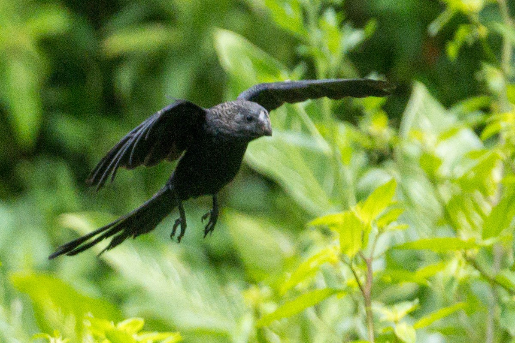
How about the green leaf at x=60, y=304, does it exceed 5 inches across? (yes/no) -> No
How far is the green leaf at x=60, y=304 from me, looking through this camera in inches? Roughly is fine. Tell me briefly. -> The camera sees the green leaf at x=60, y=304 at a depth of 42 inches.
